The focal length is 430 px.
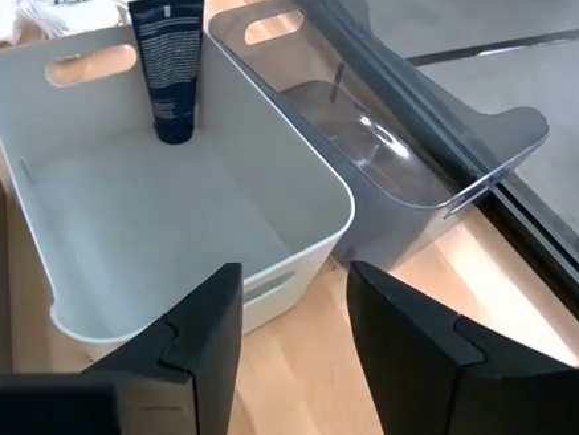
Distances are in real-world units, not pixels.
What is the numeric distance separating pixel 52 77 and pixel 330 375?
0.250 metres

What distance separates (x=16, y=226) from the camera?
0.255 m

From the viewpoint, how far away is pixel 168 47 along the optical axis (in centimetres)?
26.2

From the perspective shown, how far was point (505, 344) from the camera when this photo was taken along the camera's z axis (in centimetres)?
6.7

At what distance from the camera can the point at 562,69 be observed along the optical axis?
7.442 ft

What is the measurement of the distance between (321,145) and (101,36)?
0.156 meters

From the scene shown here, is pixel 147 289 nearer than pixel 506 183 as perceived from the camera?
Yes

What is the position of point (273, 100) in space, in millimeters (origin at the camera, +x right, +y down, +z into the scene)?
(-9, -66, 241)

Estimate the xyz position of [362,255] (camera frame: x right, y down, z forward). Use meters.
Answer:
(0.043, 0.022, 0.259)

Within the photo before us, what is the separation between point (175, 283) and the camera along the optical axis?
0.827 feet

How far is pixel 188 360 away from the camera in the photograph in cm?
6.1

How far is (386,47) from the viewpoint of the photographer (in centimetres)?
36.5

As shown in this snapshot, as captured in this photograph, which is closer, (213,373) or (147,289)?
(213,373)

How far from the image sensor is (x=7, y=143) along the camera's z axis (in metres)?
0.235

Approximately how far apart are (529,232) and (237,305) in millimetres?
259

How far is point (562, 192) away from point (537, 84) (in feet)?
2.348

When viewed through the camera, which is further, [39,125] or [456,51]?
[456,51]
